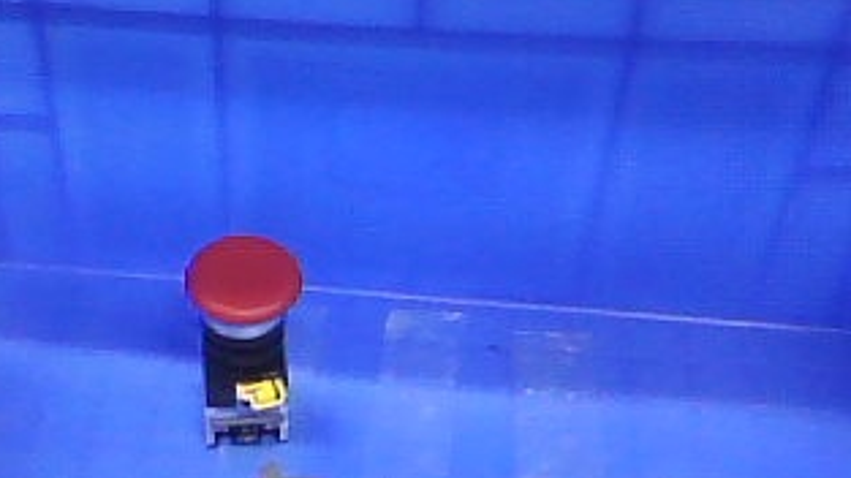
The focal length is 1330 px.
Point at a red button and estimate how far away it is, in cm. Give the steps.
Position in the image: (240, 278)
Edge pixels: (186, 281), (300, 281)
Apparent size = 300 - 186 = 114 px
Physical size: about 3.8 cm
Depth = focal length * physical size / apparent size = 1330 * 3.8 / 114 = 44.3 cm
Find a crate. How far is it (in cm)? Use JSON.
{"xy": [700, 332], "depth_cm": 51.5}
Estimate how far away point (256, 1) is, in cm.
45.1
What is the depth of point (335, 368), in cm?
50.9
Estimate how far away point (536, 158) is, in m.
0.48
